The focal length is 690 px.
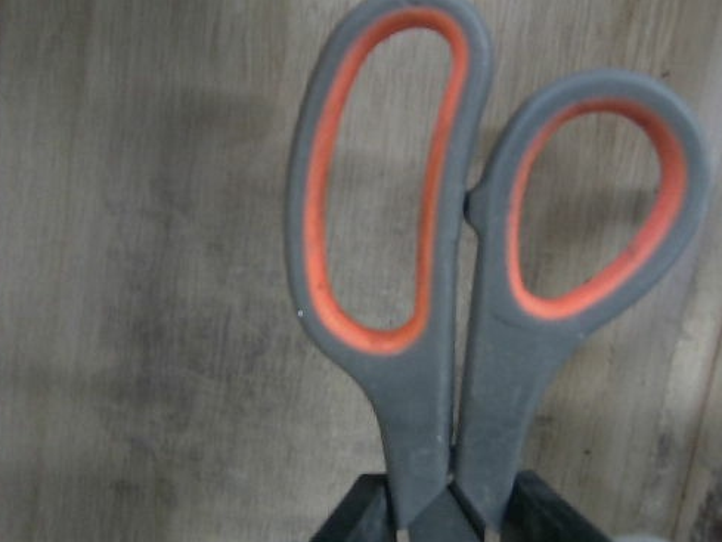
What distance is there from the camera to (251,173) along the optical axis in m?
0.187

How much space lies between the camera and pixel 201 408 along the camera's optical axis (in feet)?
0.657

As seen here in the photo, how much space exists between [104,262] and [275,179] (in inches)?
2.10

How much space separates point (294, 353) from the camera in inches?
7.71

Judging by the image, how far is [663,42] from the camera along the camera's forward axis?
6.99 inches

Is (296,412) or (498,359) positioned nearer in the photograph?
(498,359)

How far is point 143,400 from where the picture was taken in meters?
0.201

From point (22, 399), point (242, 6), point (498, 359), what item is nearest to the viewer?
point (498, 359)

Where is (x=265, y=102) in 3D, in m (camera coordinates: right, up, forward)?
(-0.026, 0.045, 0.184)

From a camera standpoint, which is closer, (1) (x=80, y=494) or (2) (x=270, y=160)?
(2) (x=270, y=160)

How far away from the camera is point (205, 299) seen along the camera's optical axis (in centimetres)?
19.4

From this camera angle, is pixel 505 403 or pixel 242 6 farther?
pixel 242 6

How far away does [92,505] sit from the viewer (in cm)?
20.8

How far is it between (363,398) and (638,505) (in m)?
0.077

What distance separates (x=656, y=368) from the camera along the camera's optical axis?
0.166 m

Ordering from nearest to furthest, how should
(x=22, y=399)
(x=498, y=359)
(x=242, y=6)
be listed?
1. (x=498, y=359)
2. (x=242, y=6)
3. (x=22, y=399)

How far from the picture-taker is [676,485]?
6.22 inches

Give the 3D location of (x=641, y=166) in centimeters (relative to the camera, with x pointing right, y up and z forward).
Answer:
(7.6, 2.9, 18.3)

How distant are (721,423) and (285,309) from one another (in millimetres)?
112

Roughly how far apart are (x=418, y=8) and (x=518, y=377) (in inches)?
2.89

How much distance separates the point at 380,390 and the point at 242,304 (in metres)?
0.071

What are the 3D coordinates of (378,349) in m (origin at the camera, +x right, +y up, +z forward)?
(0.003, -0.015, 0.133)

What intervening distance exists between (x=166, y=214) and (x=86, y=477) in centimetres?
8.2
